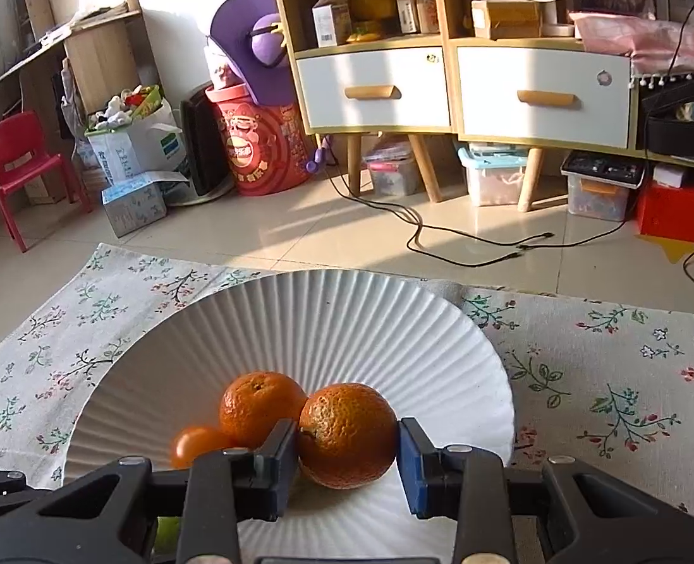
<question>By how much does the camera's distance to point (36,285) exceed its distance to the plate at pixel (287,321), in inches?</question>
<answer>37.2</answer>
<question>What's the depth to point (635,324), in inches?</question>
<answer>9.6</answer>
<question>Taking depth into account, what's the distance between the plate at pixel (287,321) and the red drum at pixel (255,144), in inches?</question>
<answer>43.8</answer>
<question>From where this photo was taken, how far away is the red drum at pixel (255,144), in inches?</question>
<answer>50.2</answer>
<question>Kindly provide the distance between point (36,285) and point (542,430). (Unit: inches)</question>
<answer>56.9</answer>
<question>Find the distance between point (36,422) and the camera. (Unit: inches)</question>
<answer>10.4</answer>
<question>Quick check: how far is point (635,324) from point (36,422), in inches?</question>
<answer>15.6</answer>
